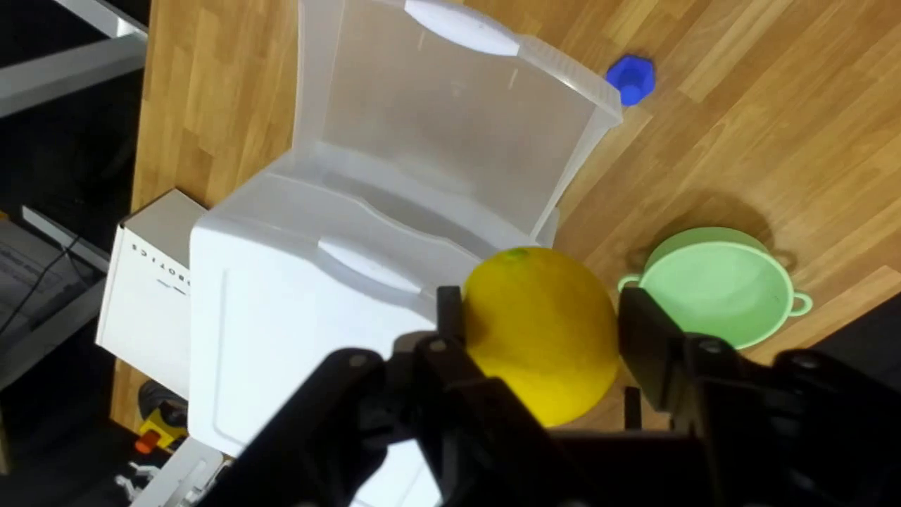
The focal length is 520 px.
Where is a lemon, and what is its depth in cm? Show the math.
Position in the image: (540, 334)
Endpoints: (476, 267), (610, 387)
Size in pixels = sqrt((610 - 476)^2 + (387 - 267)^2) = 180 px
True size: about 5.8 cm
Distance = focal length * true size / size in pixels = 520 * 5.8 / 180 = 16.8 cm
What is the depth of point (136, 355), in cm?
93.9
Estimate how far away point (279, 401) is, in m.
0.501
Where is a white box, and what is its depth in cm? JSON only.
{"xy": [145, 296], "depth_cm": 82.8}
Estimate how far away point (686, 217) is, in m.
0.593
